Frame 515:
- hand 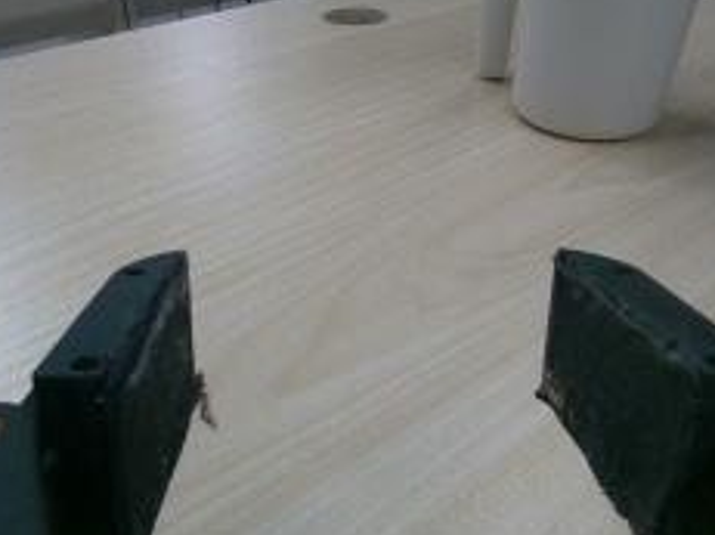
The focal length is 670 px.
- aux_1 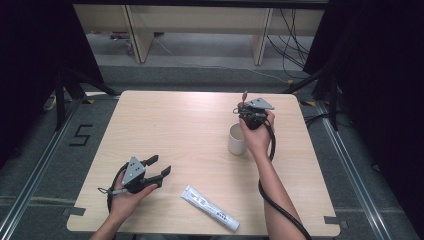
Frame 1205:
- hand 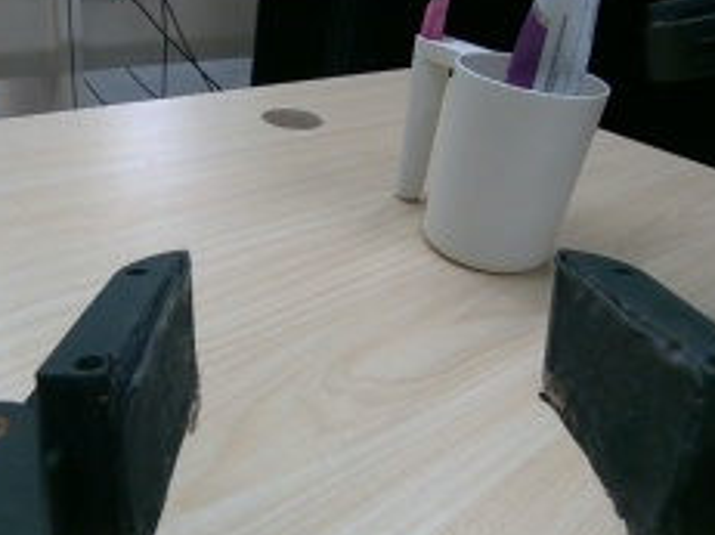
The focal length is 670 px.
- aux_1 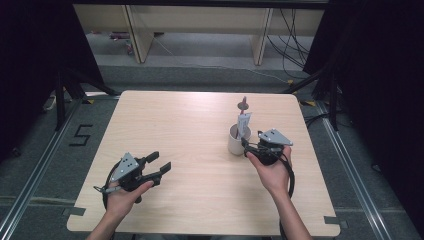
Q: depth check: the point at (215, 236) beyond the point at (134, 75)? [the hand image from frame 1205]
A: Nope.
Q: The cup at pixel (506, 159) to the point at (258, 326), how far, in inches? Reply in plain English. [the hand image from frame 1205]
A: My estimate is 5 inches.
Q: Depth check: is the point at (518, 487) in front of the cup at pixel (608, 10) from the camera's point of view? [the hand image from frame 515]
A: Yep.
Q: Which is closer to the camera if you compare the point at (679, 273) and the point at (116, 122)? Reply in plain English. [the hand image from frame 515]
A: the point at (679, 273)
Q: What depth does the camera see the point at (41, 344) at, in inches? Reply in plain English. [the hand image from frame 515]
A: I'd estimate 8 inches.
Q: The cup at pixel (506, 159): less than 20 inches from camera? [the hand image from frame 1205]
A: Yep.
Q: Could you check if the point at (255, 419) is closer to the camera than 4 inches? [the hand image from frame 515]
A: Nope.
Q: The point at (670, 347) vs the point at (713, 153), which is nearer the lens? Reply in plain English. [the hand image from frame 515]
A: The point at (670, 347) is the nearer one.
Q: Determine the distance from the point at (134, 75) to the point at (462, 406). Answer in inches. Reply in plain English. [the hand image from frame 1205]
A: My estimate is 62 inches.
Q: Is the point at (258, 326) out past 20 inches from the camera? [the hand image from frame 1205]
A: Nope.
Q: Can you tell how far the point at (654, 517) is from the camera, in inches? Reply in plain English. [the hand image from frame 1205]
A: That's 3 inches.
